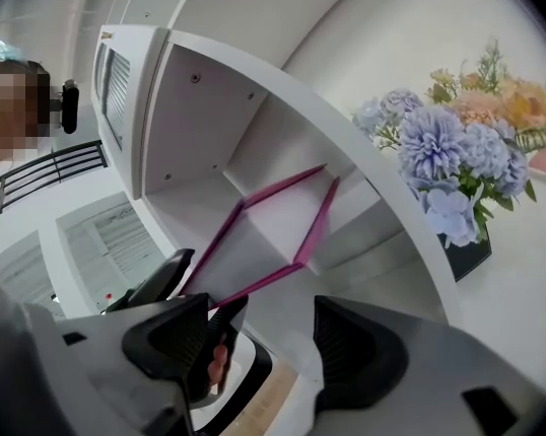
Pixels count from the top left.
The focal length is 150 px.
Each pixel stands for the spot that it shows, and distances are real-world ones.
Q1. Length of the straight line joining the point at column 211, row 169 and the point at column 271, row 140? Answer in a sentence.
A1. The vector from the point at column 211, row 169 to the point at column 271, row 140 has a length of 16.1 cm.

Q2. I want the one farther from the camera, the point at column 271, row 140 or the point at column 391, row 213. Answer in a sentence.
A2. Between the point at column 271, row 140 and the point at column 391, row 213, the object deeper in the scene is the point at column 271, row 140.

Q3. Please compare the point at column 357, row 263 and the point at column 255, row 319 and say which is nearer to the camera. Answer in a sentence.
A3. Of the point at column 357, row 263 and the point at column 255, row 319, the shallower in depth is the point at column 255, row 319.

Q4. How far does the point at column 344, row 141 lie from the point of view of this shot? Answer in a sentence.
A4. The distance between the lens and the point at column 344, row 141 is 7.5 cm.

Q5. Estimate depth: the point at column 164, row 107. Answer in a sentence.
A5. From the look of it, the point at column 164, row 107 is 14.2 cm from the camera.

